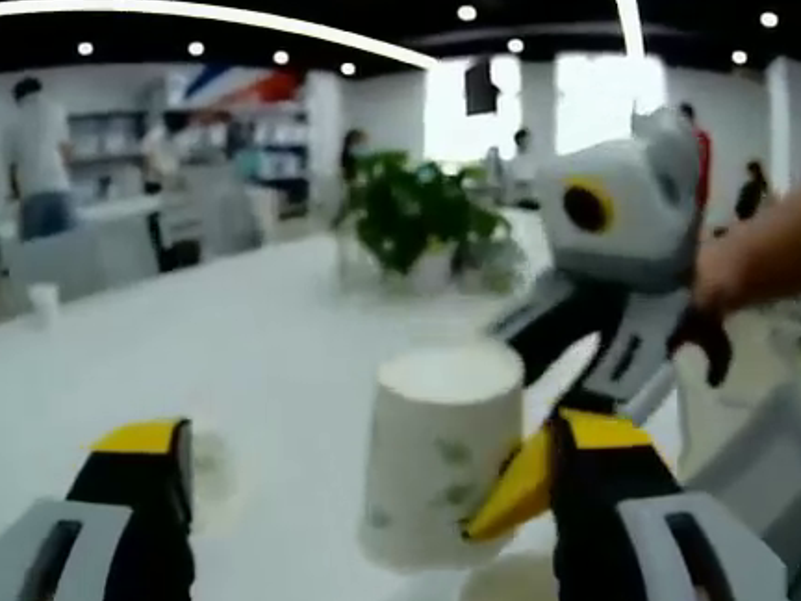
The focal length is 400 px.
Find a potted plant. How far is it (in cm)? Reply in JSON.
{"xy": [418, 217], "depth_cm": 75.1}
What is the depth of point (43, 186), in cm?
167.3
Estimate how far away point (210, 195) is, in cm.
181.3
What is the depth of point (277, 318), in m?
0.752
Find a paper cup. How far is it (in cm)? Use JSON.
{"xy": [445, 427], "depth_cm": 10.9}
